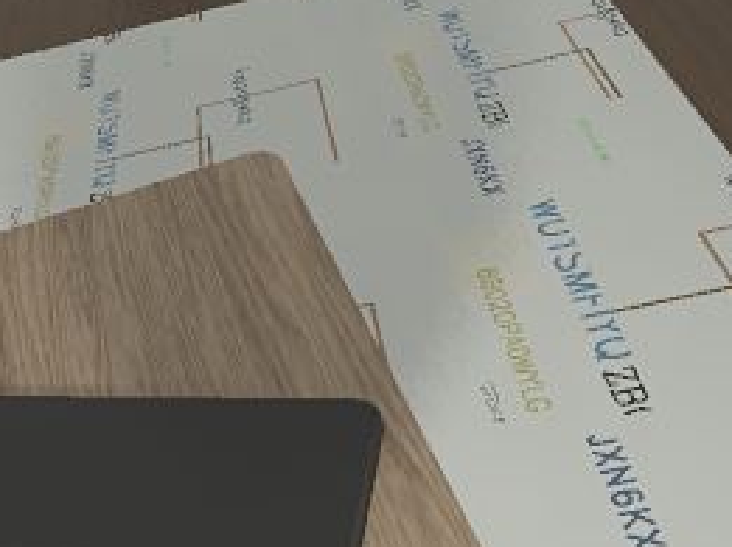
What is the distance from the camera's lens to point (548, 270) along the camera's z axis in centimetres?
41.3

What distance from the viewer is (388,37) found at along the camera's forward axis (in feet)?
1.905

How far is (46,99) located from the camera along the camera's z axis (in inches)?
23.38

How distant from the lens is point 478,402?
1.197ft

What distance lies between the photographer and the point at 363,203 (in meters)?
0.466

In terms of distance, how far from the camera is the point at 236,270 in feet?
1.450

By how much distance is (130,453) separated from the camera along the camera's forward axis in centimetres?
35.7

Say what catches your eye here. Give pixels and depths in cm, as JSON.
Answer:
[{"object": "phone", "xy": [152, 492], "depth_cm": 34.2}]

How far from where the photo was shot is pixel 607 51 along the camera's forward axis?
1.742 feet
